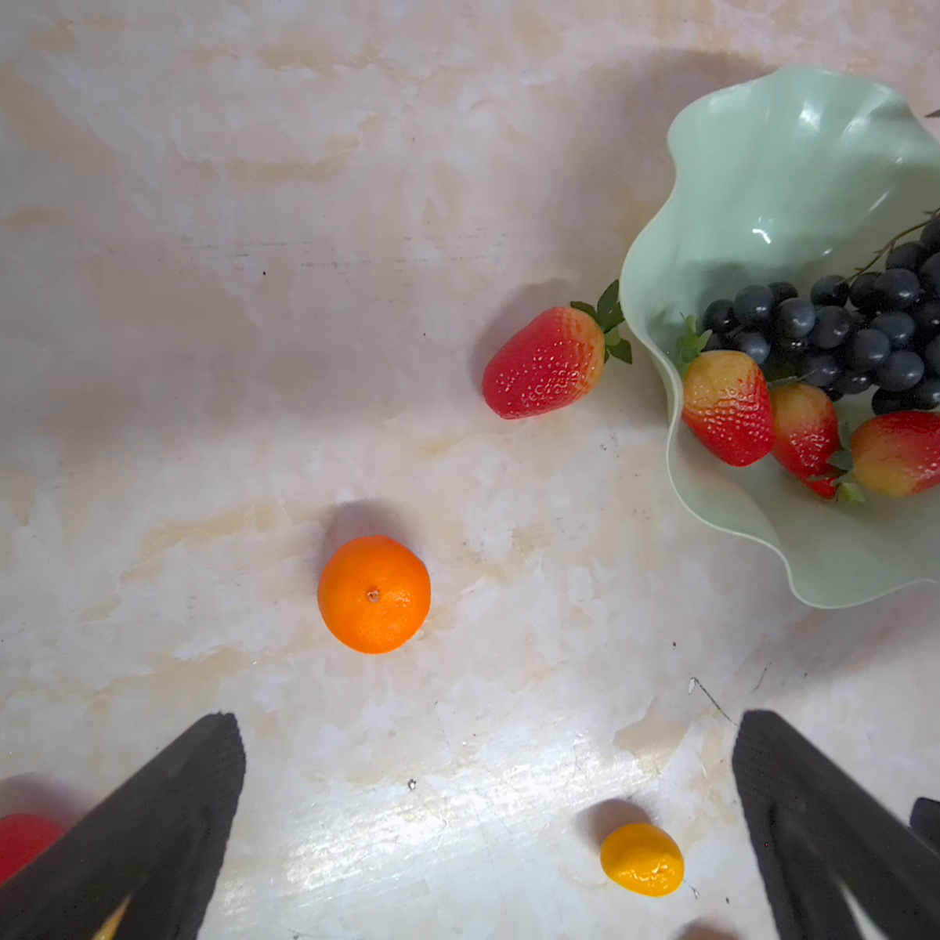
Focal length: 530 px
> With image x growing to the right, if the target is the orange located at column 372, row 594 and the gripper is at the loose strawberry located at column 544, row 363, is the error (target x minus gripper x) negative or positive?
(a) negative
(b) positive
(a) negative
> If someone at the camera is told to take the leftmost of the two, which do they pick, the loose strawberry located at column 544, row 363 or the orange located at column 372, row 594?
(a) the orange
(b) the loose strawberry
(a) the orange
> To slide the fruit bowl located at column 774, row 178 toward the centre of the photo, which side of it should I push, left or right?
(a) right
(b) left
(a) right
